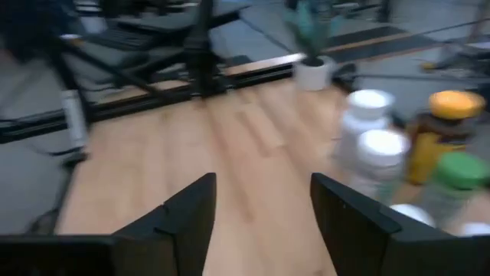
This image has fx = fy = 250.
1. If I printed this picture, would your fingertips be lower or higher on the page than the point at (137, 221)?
higher
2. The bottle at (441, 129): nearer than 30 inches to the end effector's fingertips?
yep
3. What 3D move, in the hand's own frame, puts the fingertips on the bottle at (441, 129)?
right 10.0 inches, then down 1.8 inches, then forward 8.6 inches
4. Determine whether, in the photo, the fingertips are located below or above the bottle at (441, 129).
below
